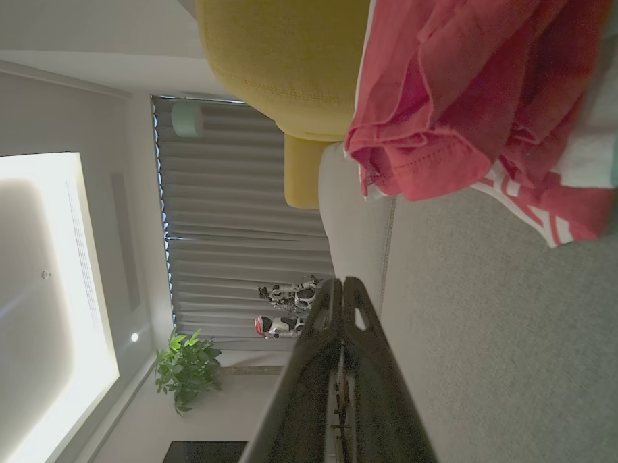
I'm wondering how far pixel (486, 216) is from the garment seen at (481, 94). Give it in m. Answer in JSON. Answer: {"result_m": 0.1}
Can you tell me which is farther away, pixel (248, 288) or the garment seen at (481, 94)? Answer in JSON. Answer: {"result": "pixel (248, 288)"}
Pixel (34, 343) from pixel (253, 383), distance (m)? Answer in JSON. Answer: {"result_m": 2.0}
